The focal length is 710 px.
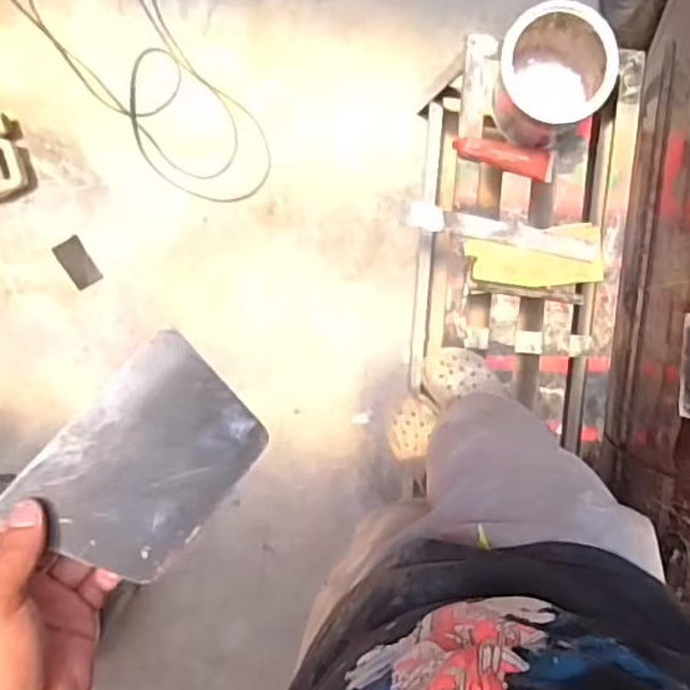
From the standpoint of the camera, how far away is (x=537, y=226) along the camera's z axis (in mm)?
1215

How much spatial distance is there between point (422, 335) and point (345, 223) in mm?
329

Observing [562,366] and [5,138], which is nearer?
[562,366]

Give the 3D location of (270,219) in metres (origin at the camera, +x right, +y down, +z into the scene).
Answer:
(-0.157, -0.292, 1.752)

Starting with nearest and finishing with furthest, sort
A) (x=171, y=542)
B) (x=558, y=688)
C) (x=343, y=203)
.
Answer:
(x=558, y=688)
(x=171, y=542)
(x=343, y=203)

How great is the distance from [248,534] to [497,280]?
954 mm

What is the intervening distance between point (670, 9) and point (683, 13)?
0.162 feet

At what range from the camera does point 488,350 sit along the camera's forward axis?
48.61 inches

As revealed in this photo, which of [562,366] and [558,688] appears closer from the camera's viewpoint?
[558,688]

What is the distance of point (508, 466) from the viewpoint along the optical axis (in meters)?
0.571

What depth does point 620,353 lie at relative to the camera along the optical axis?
1.226 m

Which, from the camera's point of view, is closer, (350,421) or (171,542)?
(171,542)

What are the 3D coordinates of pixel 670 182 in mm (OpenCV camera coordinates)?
(545, -270, 1126)

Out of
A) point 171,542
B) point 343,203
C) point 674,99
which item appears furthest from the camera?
point 343,203

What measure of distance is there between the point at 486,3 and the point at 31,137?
1.080m

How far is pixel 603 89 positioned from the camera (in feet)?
3.311

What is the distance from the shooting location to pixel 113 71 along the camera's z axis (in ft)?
5.726

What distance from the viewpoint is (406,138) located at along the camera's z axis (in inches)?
65.66

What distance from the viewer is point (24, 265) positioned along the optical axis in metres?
1.822

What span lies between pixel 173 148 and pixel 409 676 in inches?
63.43

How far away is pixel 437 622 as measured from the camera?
399 millimetres

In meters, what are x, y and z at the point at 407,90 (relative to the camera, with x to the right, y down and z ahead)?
(0.156, -0.573, 1.640)

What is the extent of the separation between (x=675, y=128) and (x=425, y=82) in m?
0.666
